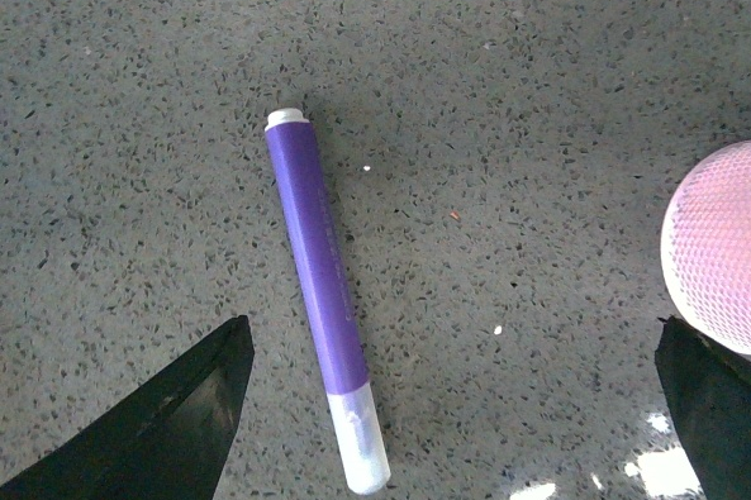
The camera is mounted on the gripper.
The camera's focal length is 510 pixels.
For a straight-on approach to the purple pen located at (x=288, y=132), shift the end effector 5 centimetres left and 1 centimetre up.
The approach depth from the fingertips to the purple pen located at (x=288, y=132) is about 8 centimetres.
